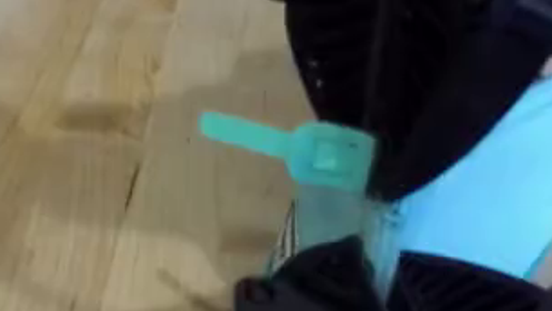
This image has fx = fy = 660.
<question>Which is further into the scene, the point at (x=29, y=170) or the point at (x=46, y=20)? Answer in a sentence.</question>
<answer>The point at (x=46, y=20) is the farther one.</answer>
<question>Give the depth of the point at (x=93, y=156) relative to the camera. Tell me briefly.</question>
<answer>318 mm.</answer>
<question>Tell me if the point at (x=444, y=149) is farther away than the point at (x=19, y=257). Write 1 for yes and 0 for no.</question>
<answer>0</answer>
